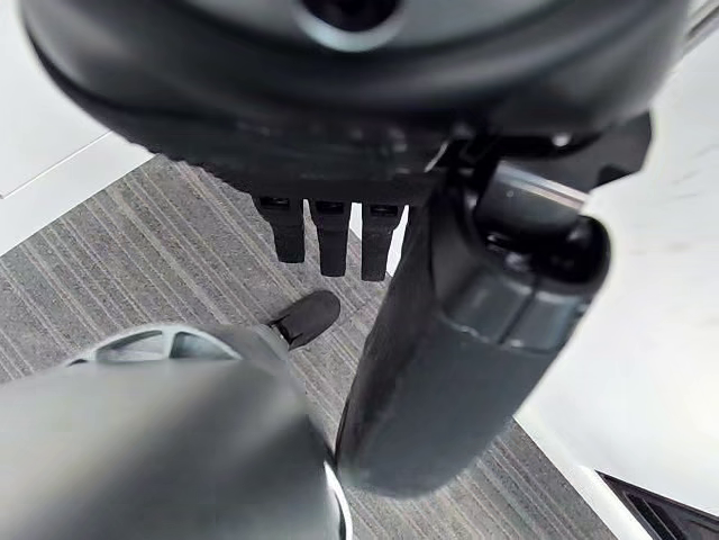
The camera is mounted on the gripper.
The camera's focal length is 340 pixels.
* **lens-to-spot at <564, 446> distance:** 573 mm
* **the spot at <23, 205> to the spot at <433, 408> dist:** 724 mm
* **farther from camera (the spot at <173, 222> vs the spot at <680, 285>):** the spot at <173, 222>
* **the spot at <433, 408> camera range:** 65 mm
* **the spot at <475, 447> range from camera:** 72 mm
* **the spot at <173, 222>–the spot at <283, 413> distance:** 629 mm
* **estimated depth of the spot at <23, 205>:** 515 mm
